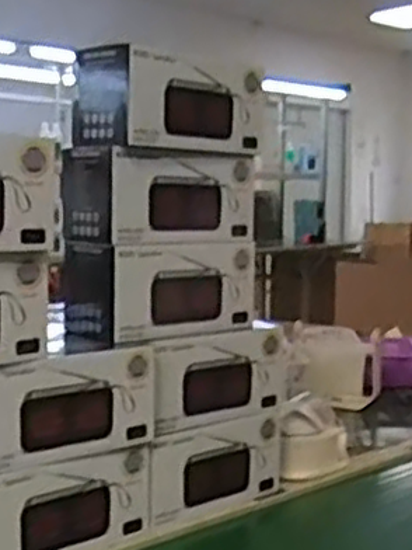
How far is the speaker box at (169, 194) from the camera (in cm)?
102.8
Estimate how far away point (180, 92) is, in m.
0.950
